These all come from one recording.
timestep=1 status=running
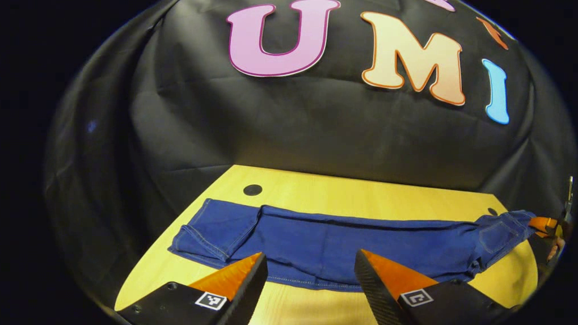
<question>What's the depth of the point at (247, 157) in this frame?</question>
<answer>~0.587 meters</answer>
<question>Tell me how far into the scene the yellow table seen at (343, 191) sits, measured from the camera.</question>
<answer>~0.500 meters</answer>
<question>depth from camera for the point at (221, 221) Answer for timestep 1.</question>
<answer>~0.373 meters</answer>
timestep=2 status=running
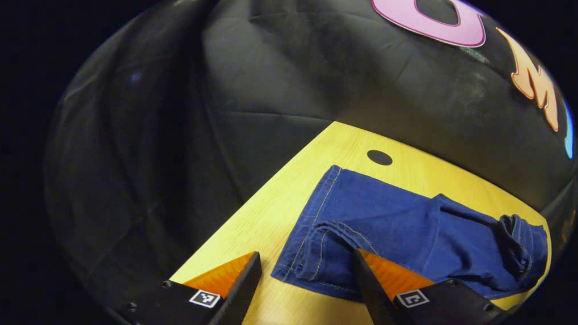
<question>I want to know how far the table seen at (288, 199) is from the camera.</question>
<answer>~0.202 meters</answer>
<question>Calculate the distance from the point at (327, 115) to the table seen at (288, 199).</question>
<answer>~0.324 meters</answer>
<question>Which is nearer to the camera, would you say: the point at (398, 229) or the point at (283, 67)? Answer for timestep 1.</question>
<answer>the point at (398, 229)</answer>
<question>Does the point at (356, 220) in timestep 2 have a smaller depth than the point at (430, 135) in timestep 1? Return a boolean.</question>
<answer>true</answer>
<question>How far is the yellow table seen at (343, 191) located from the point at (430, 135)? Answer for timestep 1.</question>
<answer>~0.330 meters</answer>
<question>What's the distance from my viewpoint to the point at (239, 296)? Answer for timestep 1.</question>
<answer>~0.072 meters</answer>
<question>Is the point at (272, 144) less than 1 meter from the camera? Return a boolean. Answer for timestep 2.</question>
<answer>true</answer>
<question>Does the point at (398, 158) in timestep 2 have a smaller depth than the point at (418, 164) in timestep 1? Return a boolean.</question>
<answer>true</answer>
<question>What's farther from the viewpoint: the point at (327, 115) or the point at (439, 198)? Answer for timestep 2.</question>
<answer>the point at (327, 115)</answer>
